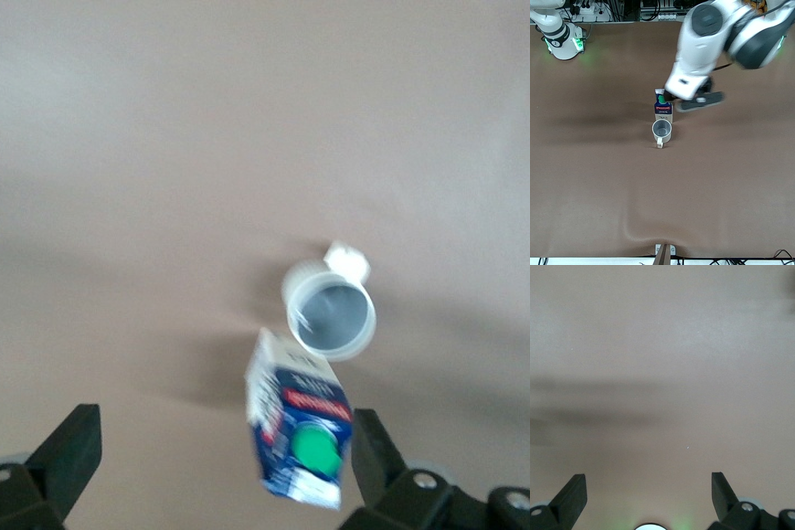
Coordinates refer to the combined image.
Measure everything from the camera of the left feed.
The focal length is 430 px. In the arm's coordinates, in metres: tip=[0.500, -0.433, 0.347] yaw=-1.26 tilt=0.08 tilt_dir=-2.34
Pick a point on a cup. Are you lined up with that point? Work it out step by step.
Cup: pixel (329, 314)
Spot straight below the gripper: (234, 275)
Offset right in the image ≈ 0.112 m
Offset up in the image ≈ -0.049 m
Image right, in the arm's axes = (cos(yaw), sin(yaw)) = (cos(-1.26), sin(-1.26)) = (0.306, -0.952)
Image up, in the arm's axes = (-sin(yaw), cos(yaw)) = (0.952, 0.306)
Move = offset right × image right + offset up × image up = 0.112 × (0.306, -0.952) + (-0.049) × (0.952, 0.306) = (-0.012, -0.122) m
Target = tip + move = (0.500, -0.433) + (-0.012, -0.122) = (0.488, -0.555) m
Distance to move = √((-0.012)² + (-0.122)²) = 0.123 m
Lined up (within 0.02 m)? 0.123 ≥ 0.02, so no
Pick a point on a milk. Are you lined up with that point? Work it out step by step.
Milk: pixel (300, 436)
Spot straight below the gripper: (234, 275)
Offset right in the image ≈ 0.048 m
Offset up in the image ≈ -0.086 m
Image right, in the arm's axes = (cos(yaw), sin(yaw)) = (cos(-1.26), sin(-1.26)) = (0.306, -0.952)
Image up, in the arm's axes = (-sin(yaw), cos(yaw)) = (0.952, 0.306)
Move = offset right × image right + offset up × image up = 0.048 × (0.306, -0.952) + (-0.086) × (0.952, 0.306) = (-0.067, -0.072) m
Target = tip + move = (0.500, -0.433) + (-0.067, -0.072) = (0.433, -0.505) m
Distance to move = √((-0.067)² + (-0.072)²) = 0.098 m
Lined up (within 0.02 m)? 0.098 ≥ 0.02, so no
